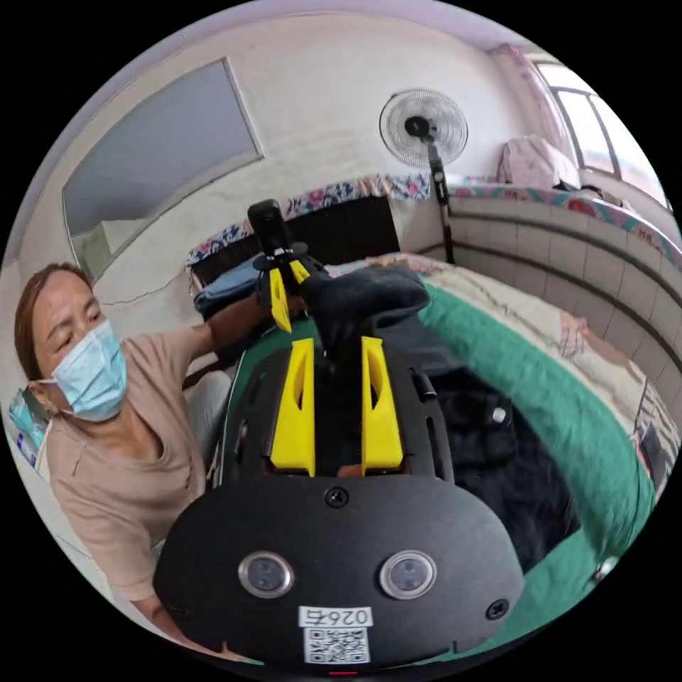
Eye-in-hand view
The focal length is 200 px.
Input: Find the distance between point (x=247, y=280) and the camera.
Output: 579 mm
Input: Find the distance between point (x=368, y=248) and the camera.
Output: 1117 mm
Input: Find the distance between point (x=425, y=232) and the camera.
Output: 1199 mm
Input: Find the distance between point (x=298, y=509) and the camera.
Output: 41 mm
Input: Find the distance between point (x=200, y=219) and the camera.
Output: 858 mm
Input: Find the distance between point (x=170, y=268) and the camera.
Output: 932 mm
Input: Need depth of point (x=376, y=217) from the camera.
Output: 1022 mm
